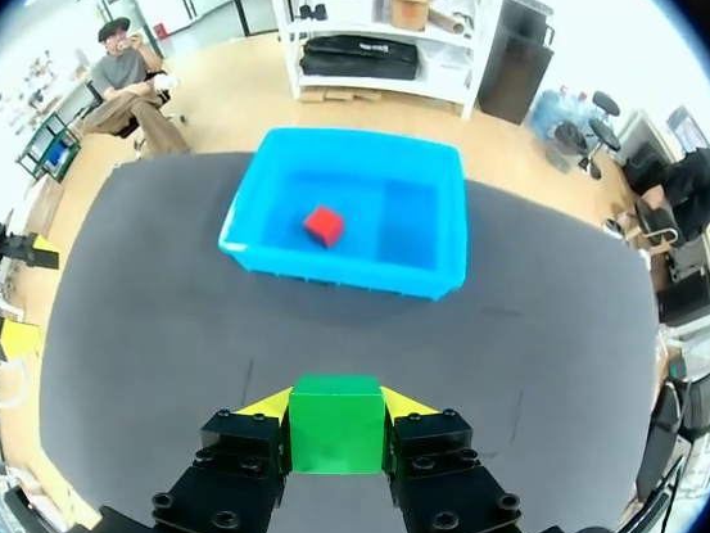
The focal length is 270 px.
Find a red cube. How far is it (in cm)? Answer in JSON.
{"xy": [325, 225], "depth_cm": 27.7}
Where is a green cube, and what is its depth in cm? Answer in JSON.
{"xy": [337, 411], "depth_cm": 8.8}
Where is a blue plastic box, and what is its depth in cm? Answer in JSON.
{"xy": [396, 188], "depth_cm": 32.2}
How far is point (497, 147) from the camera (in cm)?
126.7
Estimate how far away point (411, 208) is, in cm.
31.4
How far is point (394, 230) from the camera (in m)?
0.306
